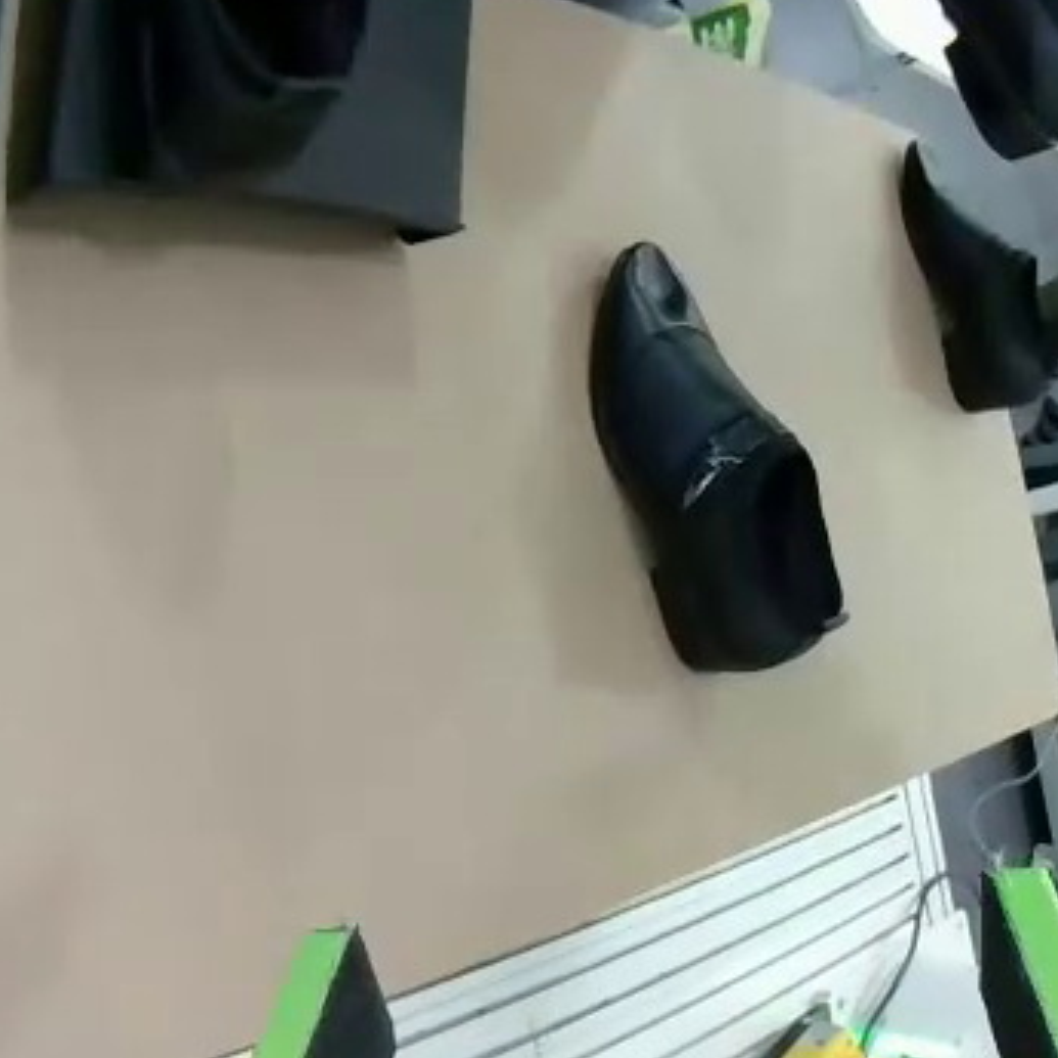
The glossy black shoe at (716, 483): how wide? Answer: About 10.2cm, judging by the image.
